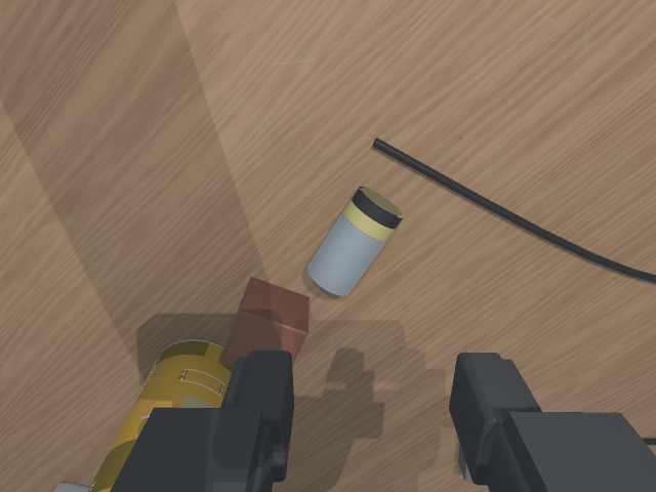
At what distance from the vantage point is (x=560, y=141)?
0.198m

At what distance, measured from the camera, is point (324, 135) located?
0.194 metres

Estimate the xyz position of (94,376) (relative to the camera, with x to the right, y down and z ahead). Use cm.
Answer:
(-14.5, 8.1, 25.2)

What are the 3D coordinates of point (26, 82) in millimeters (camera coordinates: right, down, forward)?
(-134, -73, 180)

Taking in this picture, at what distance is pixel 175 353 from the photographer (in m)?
0.228

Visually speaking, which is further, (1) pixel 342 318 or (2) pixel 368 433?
(2) pixel 368 433

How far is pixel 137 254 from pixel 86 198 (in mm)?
37

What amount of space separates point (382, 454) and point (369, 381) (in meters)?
0.070

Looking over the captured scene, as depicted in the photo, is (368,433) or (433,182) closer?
(433,182)

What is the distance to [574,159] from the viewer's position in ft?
0.663

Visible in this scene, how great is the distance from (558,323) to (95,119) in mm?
274

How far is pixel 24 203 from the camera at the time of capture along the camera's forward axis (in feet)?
0.669

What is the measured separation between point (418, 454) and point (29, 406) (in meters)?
0.263

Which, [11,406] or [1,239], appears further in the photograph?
[11,406]

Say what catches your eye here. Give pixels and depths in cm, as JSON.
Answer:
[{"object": "block", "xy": [267, 322], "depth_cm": 19.6}, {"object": "battery", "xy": [354, 241], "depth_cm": 19.0}]

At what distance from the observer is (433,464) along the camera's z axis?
29.6 cm

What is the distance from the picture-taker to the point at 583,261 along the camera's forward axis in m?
0.227

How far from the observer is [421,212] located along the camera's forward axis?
21.2cm
